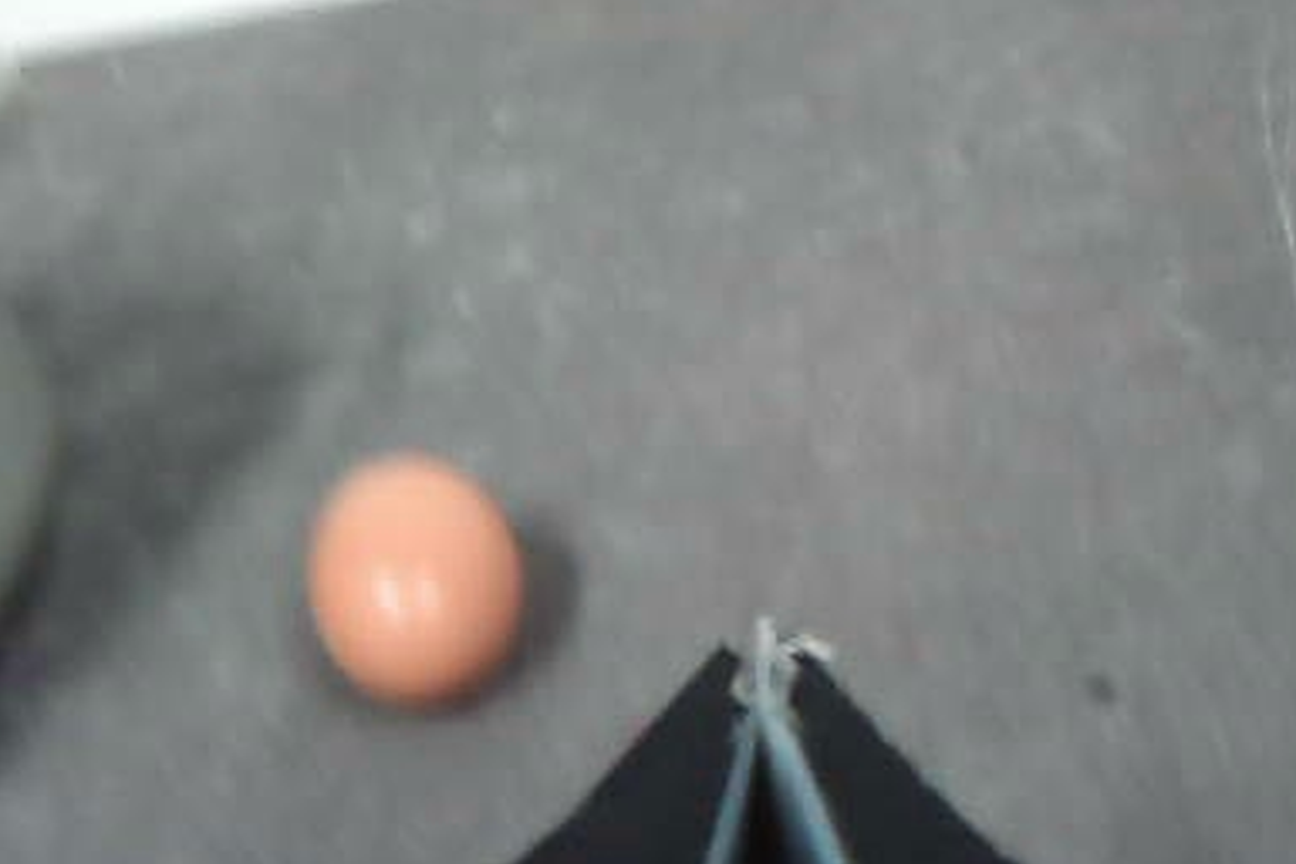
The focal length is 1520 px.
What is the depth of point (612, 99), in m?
0.577
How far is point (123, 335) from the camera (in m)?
0.484
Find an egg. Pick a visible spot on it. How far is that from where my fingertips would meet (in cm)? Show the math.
Where the fingertips would meet: pixel (774, 680), depth ≈ 13.4 cm
Egg: pixel (416, 568), depth ≈ 30.5 cm
Forward = object depth - fingertip depth = 30.5 - 13.4 = 17.1 cm
Right of the fingertips ≈ -7.2 cm
Down from the fingertips ≈ 1.1 cm
Total distance = √(forward² + right² + down²) = √(17.1² + (-7.2)² + 1.1²) = 18.6 cm
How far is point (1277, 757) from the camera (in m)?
0.269
